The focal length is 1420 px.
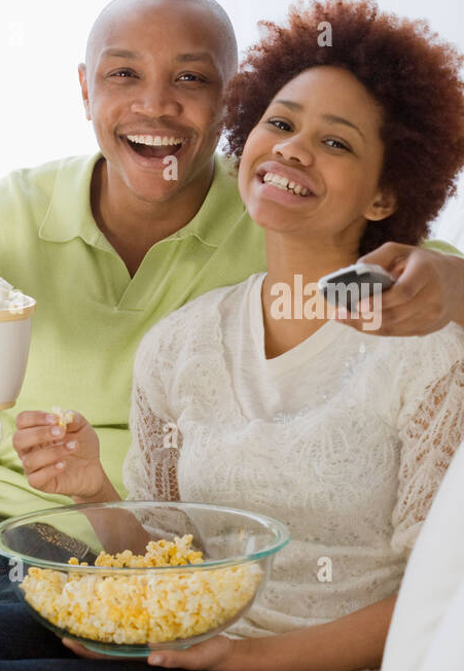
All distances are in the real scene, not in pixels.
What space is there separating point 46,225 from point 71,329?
165 millimetres

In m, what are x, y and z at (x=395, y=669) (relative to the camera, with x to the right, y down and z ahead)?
(0.13, 0.28, 1.16)

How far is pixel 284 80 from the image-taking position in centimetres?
177

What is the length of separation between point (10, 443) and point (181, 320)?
1.19ft

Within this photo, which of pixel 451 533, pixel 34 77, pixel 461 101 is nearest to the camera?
pixel 451 533

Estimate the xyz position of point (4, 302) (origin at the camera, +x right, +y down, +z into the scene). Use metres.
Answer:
(-0.25, -0.04, 1.56)

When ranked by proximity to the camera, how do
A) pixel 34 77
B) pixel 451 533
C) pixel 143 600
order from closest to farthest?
pixel 451 533 < pixel 143 600 < pixel 34 77

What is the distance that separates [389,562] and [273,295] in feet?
1.19

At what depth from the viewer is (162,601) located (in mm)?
1404

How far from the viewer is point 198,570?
1.39 metres

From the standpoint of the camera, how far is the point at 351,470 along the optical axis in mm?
1505

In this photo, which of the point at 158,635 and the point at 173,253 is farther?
the point at 173,253

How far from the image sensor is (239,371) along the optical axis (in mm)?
1655

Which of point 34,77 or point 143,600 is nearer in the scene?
point 143,600

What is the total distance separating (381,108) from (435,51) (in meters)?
0.10

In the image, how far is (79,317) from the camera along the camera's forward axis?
191cm

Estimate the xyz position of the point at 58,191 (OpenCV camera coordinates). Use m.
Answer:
(-0.24, -0.20, 2.00)

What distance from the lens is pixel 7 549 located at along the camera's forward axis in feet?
4.89

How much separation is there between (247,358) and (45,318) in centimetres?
36

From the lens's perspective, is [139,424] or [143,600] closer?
[143,600]

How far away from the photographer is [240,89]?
1836mm

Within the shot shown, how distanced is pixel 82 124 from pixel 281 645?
2.31 metres

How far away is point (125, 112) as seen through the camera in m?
1.90
